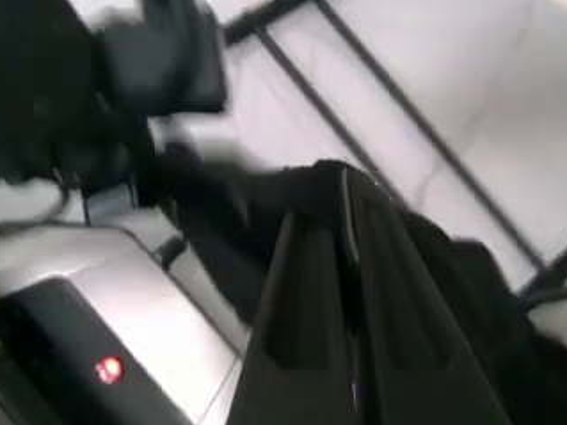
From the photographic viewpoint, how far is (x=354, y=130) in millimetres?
1068

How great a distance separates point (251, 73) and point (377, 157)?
27.8cm

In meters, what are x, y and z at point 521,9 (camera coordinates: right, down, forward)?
(0.499, -0.425, 1.198)

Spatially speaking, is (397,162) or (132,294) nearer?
(132,294)

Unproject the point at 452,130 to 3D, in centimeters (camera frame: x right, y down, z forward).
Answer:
(32.3, -15.7, 110.1)

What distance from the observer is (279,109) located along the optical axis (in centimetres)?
105.3

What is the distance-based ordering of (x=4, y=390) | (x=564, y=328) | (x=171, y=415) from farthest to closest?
(x=564, y=328) → (x=171, y=415) → (x=4, y=390)

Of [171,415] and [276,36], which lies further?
[276,36]

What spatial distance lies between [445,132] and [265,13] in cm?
40.5

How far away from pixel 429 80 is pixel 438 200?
242 millimetres

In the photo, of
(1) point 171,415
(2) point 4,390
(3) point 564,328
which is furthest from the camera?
(3) point 564,328

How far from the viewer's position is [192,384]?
0.665 metres

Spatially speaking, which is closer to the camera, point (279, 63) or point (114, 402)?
point (114, 402)

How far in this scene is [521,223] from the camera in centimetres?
107.5

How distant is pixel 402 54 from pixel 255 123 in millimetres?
334

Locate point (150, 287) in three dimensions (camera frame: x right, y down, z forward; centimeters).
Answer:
(-15.7, 8.8, 68.5)

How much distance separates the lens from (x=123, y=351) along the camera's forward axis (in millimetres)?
661

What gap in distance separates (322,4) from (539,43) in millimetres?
461

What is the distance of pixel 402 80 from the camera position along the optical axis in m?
1.111

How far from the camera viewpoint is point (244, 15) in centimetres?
105.9

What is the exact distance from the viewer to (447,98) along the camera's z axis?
1118 mm

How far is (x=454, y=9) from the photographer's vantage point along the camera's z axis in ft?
3.844

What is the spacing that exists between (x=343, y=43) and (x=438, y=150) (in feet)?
0.894
